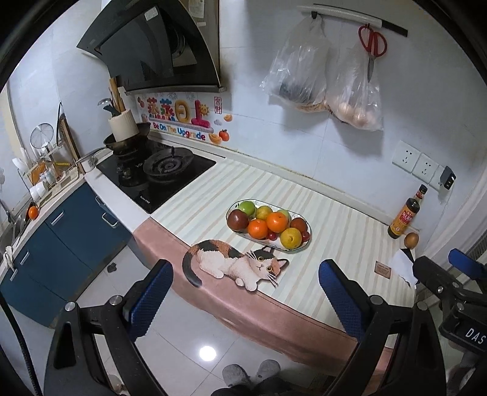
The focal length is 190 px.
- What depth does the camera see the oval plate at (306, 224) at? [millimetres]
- about 572 mm
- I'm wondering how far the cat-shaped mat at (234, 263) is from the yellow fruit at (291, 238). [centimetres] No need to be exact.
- about 17 cm
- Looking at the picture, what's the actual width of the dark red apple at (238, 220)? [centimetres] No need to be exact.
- about 6 cm
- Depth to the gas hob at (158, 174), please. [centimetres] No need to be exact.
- about 76 cm
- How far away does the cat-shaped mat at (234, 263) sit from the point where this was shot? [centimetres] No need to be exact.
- about 52 cm
